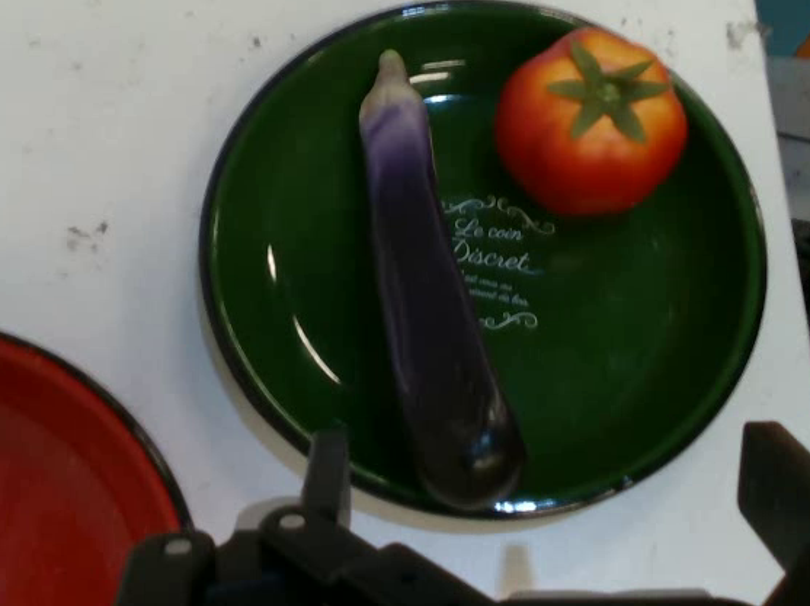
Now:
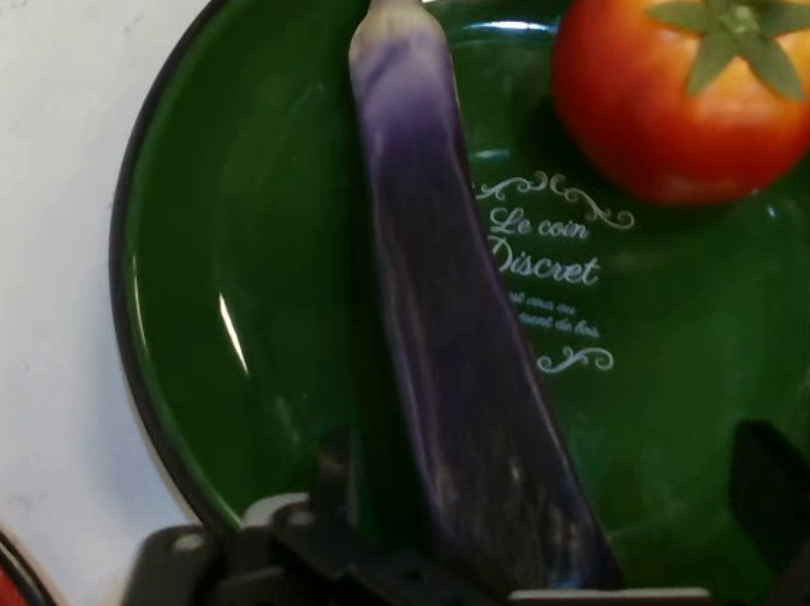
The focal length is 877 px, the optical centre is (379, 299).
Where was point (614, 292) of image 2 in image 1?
[539, 276]
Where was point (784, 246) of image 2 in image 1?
[658, 246]
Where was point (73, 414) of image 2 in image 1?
[170, 353]
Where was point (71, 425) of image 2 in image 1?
[169, 359]
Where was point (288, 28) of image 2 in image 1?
[318, 97]
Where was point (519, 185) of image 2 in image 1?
[476, 204]
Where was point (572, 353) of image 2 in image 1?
[509, 316]
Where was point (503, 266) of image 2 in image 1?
[463, 258]
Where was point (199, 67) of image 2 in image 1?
[260, 123]
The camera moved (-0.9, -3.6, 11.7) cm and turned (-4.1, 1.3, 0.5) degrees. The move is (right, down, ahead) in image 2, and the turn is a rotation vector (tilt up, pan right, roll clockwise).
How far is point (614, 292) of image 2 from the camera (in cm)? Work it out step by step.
In image 1: (539, 276)
Lens distortion: small
Without the rotation = (539, 276) rotated by (4.1, -1.3, -0.5) degrees = (519, 212)
Shift in x = 519 - 614 = -95 px
Pixels from centre = 519 - 379 = 140 px
Depth = (focal length * move right - pixels from centre * move ahead) / shift = (877 * (-0.9) - 140 * 11.7) / (-95) = (-789.3 - 1638) / (-95) = -2427.3 / (-95) = 25.6 cm
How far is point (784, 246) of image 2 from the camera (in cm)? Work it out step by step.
In image 1: (658, 246)
Lens distortion: small
Without the rotation = (658, 246) rotated by (4.1, -1.3, -0.5) degrees = (637, 181)
Shift in x = 637 - 784 = -147 px
Pixels from centre = 637 - 379 = 258 px
Depth = (focal length * move right - pixels from centre * move ahead) / shift = (877 * (-0.9) - 258 * 11.7) / (-147) = (-789.3 - 3018.6) / (-147) = -3807.9 / (-147) = 25.9 cm
